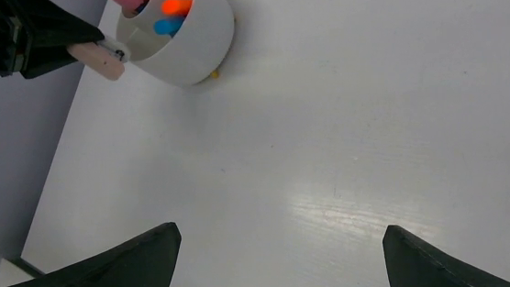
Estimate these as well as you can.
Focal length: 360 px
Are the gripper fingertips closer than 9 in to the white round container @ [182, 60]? no
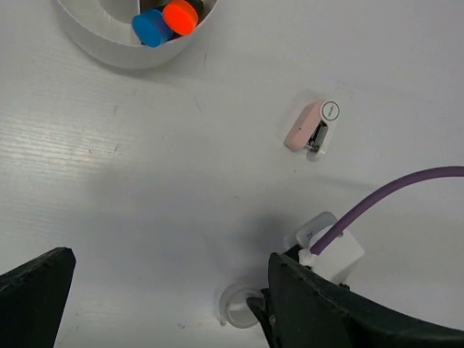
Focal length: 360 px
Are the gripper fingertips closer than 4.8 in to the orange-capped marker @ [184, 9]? no
